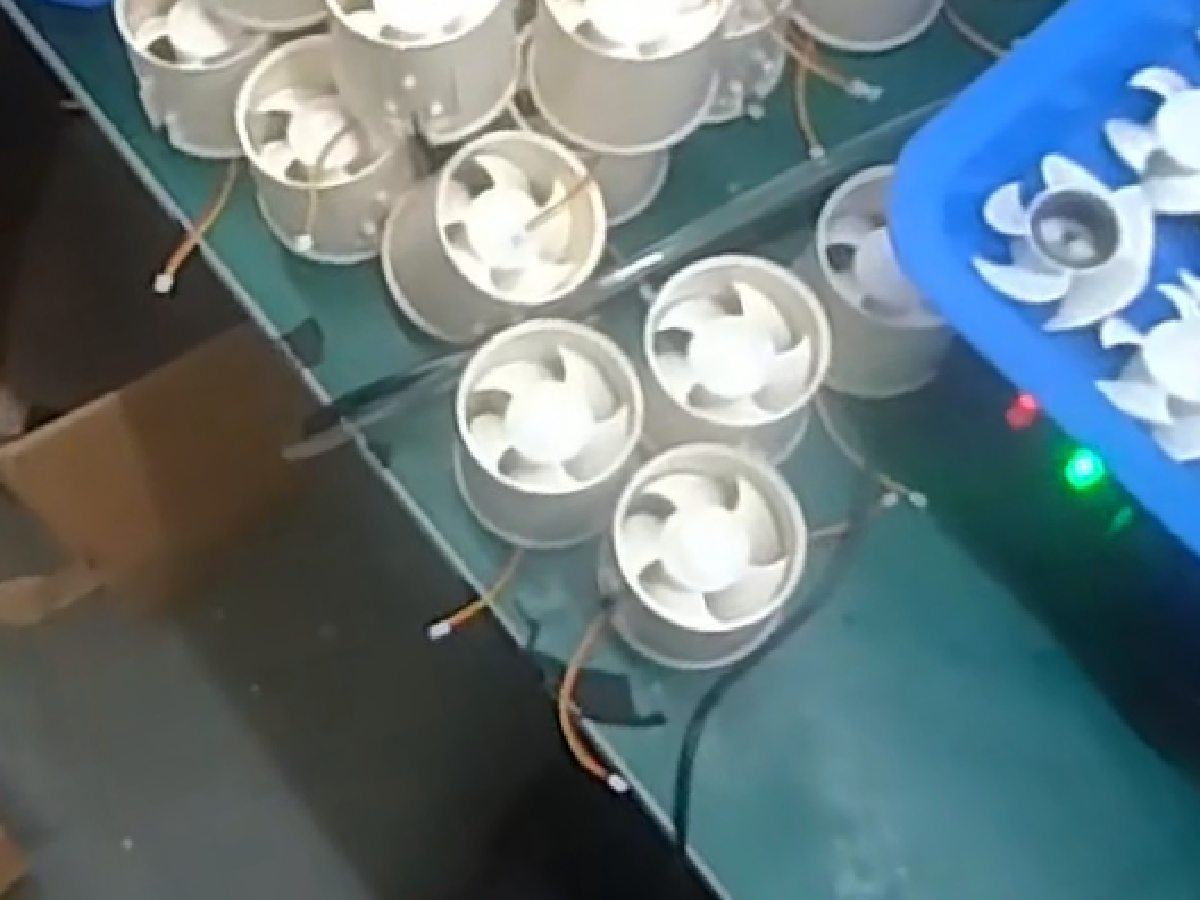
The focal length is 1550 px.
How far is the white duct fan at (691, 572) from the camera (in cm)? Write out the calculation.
Edges: (701, 444), (701, 672)
Physical size ≈ 6.5 cm
Size in the image = 672 - 444 = 228 px
Depth = focal length * physical size / size in the image = 1550 * 6.5 / 228 = 44.2 cm
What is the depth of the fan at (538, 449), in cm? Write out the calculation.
Edges: (548, 318), (548, 551)
Physical size ≈ 6.8 cm
Size in the image = 551 - 318 = 233 px
Depth = focal length * physical size / size in the image = 1550 * 6.8 / 233 = 45.2 cm
